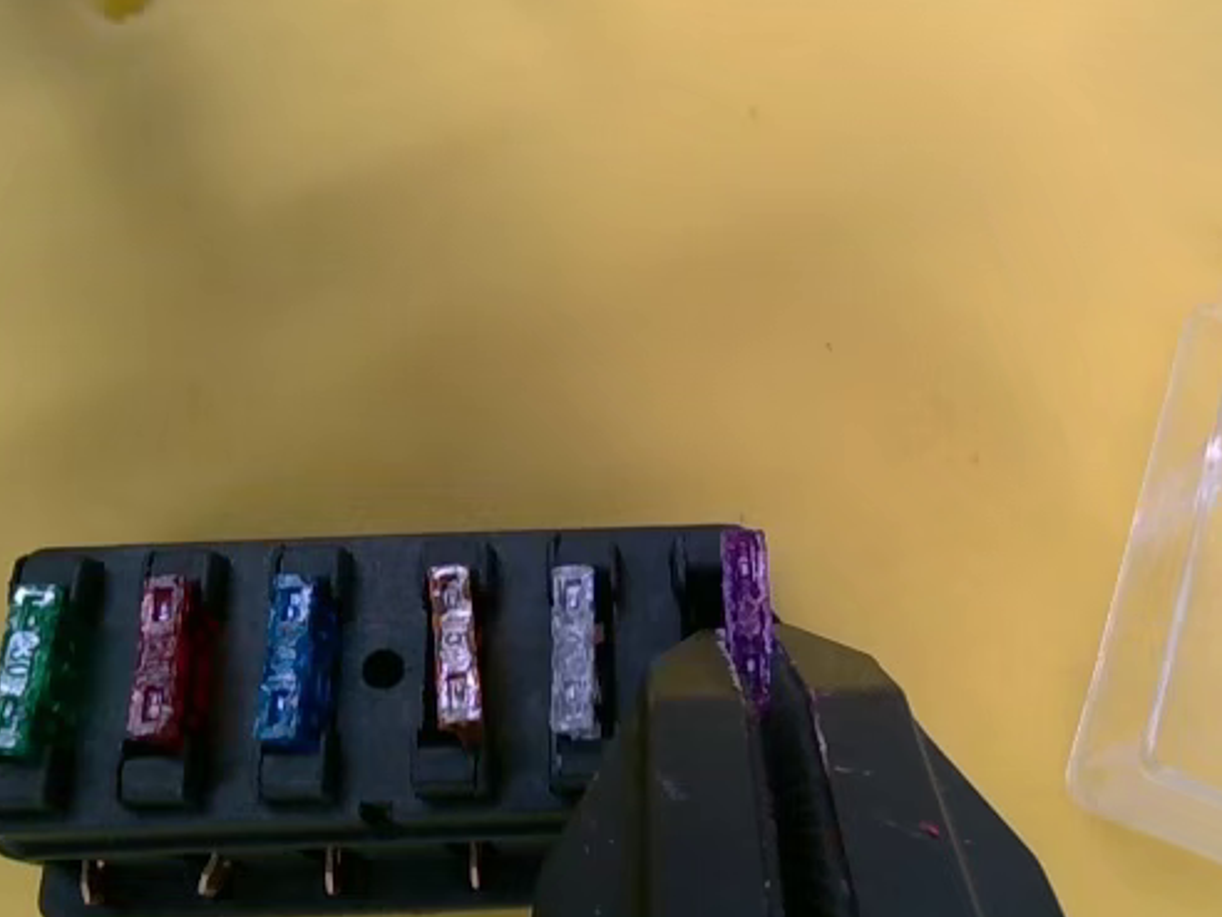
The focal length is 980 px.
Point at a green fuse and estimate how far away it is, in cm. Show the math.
Pixel: (23, 716)
Endpoints: (14, 756), (57, 588)
Span in the image = √((57 - 14)² + (756 - 588)²) = 173 px
Real span ≈ 1.9 cm
Distance from the camera = focal length · real span / span in the image = 980 · 1.9 / 173 = 10.8 cm
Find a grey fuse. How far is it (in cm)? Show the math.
Pixel: (574, 679)
Endpoints: (574, 565), (574, 736)
Span in the image = 736 - 565 = 171 px
Real span ≈ 2.0 cm
Distance from the camera = focal length · real span / span in the image = 980 · 2.0 / 171 = 11.5 cm
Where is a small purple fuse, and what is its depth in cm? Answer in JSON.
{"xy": [746, 580], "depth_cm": 10.8}
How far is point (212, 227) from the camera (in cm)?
16.7
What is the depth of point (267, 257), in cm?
16.5
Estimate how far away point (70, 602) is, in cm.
11.2
